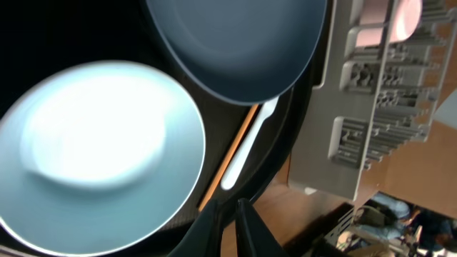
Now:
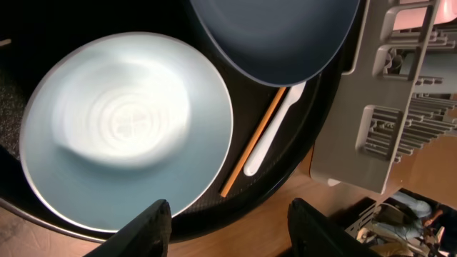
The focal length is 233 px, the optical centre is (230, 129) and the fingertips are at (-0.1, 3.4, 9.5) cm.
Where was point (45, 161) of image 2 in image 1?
[13, 188]
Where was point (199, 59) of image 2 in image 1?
[168, 83]
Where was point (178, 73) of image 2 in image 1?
[149, 96]
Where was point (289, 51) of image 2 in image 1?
[260, 69]
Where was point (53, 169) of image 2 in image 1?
[22, 197]
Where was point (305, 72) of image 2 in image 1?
[276, 89]
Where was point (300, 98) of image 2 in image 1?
[273, 112]
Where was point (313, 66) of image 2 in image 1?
[283, 83]
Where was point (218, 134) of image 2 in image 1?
[191, 153]
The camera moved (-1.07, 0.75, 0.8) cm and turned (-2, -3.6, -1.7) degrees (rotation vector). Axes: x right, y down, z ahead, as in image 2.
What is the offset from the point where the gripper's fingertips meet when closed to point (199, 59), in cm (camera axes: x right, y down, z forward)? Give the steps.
Match in image 1: (168, 83)
Lens distortion: small
Corrected for the turn = (168, 83) rotated by (2, 3.6, 1.7) degrees = (185, 74)
Shift in y = 74 - 59 = 15 px
Pixels from centre = 74 - 129 = -55 px
Depth = (focal length * move down - pixels from centre * move ahead) / shift = (233 * 0.75 - (-55) * 0.8) / 15 = (174.75 - (-44)) / 15 = 218.75 / 15 = 14.6 cm
Right of the camera = (x - centre x) * depth / focal length = (199 - 230) * 14.6 / 233 = -1.9 cm
Down from the camera = (y - centre y) * depth / focal length = (59 - 129) * 14.6 / 233 = -4.4 cm
From the fingertips = (right, down, depth) - fingertips = (-1.9, -4.4, 14.6) - (-0.1, 3.4, 9.5) = (-1.8, -7.8, 5.1) cm
Between the fingers? no
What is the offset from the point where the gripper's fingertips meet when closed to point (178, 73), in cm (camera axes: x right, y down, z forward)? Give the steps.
Match in image 1: (149, 96)
Lens distortion: small
Corrected for the turn = (149, 96) rotated by (2, 3.6, 1.7) degrees = (166, 86)
Shift in y = 86 - 73 = 13 px
Pixels from centre = 86 - 129 = -43 px
Depth = (focal length * move down - pixels from centre * move ahead) / shift = (233 * 0.75 - (-43) * 0.8) / 13 = (174.75 - (-34.4)) / 13 = 209.15 / 13 = 16.1 cm
Right of the camera = (x - centre x) * depth / focal length = (178 - 230) * 16.1 / 233 = -3.6 cm
Down from the camera = (y - centre y) * depth / focal length = (73 - 129) * 16.1 / 233 = -3.9 cm
From the fingertips = (right, down, depth) - fingertips = (-3.6, -3.9, 16.1) - (-0.1, 3.4, 9.5) = (-3.5, -7.3, 6.6) cm
Between the fingers? no
